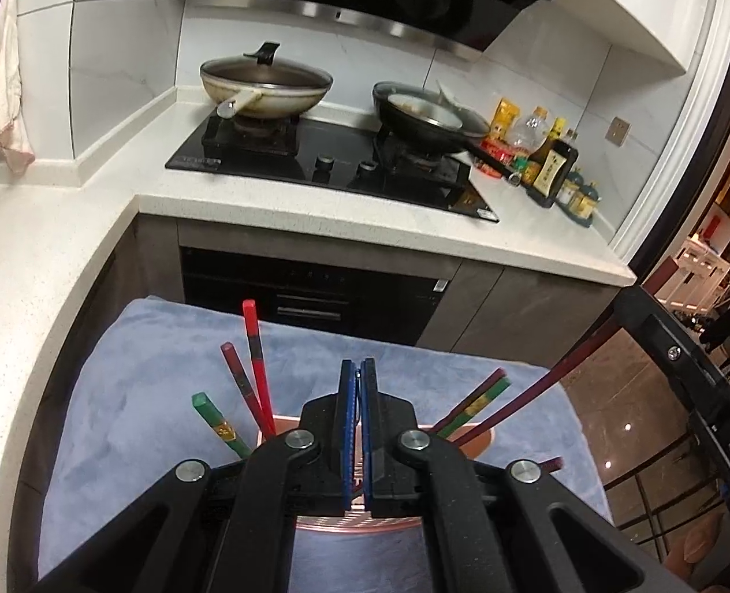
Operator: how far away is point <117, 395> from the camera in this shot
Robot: 334 millimetres
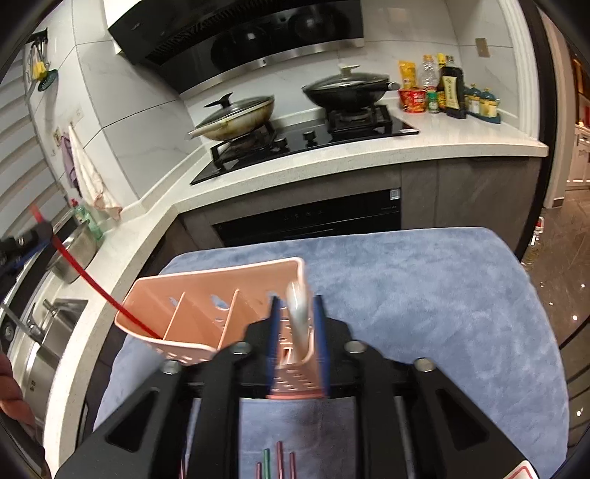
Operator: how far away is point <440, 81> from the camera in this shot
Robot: 611 millimetres
